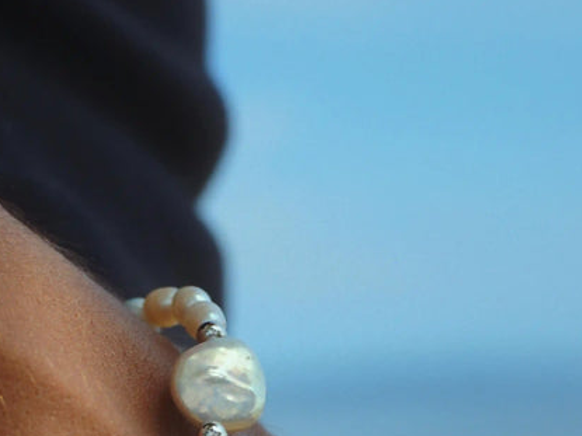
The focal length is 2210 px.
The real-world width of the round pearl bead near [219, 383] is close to 13 mm.
